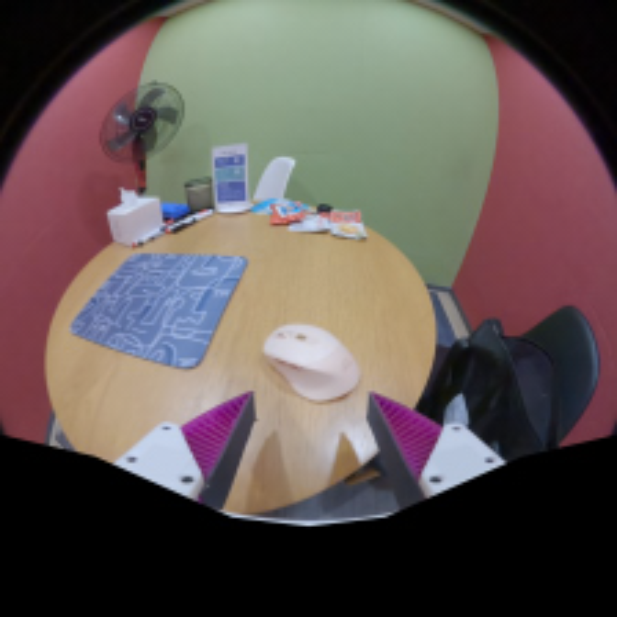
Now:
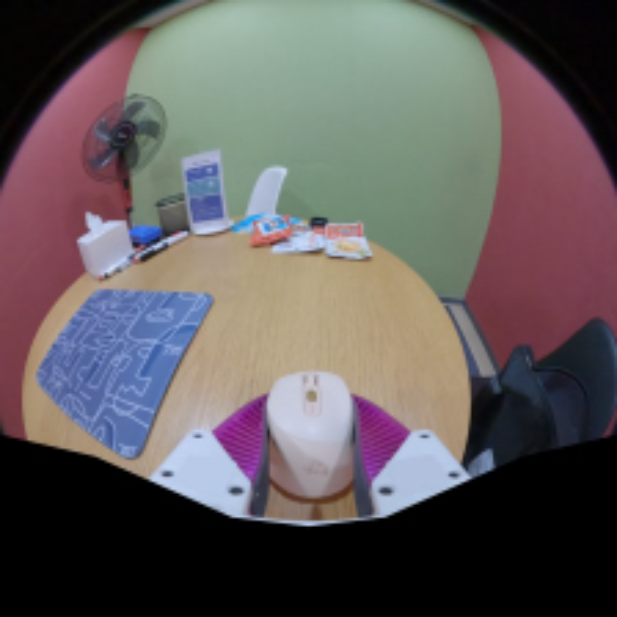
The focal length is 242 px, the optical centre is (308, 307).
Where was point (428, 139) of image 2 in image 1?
[425, 139]
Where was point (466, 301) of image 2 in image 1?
[453, 289]
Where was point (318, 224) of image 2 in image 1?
[324, 210]
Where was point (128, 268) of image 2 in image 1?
[160, 238]
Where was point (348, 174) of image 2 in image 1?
[349, 167]
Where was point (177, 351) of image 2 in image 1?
[226, 293]
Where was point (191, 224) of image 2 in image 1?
[216, 204]
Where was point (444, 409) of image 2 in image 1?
[417, 337]
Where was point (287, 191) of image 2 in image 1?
[292, 179]
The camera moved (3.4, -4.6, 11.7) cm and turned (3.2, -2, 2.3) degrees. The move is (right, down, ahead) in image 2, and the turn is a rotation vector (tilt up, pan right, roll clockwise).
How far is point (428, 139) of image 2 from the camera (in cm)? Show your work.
Match in image 1: (425, 139)
Lens distortion: too large to triangulate
Depth ≈ 90.0 cm
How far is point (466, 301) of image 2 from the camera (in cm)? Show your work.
Match in image 1: (453, 289)
Lens distortion: too large to triangulate
Depth ≈ 143.7 cm
